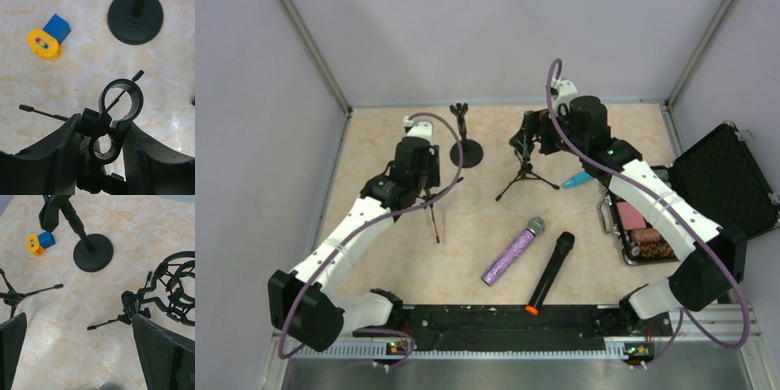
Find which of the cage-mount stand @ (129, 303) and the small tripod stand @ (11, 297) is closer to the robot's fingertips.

the cage-mount stand

